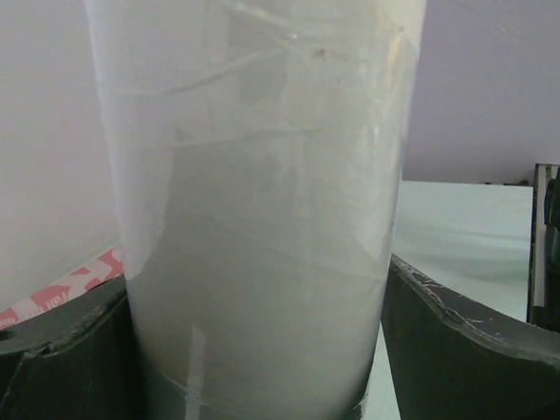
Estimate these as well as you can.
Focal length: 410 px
the white tube located at (256, 70) sideways correction (centimetres; count right as positive) = -0.2
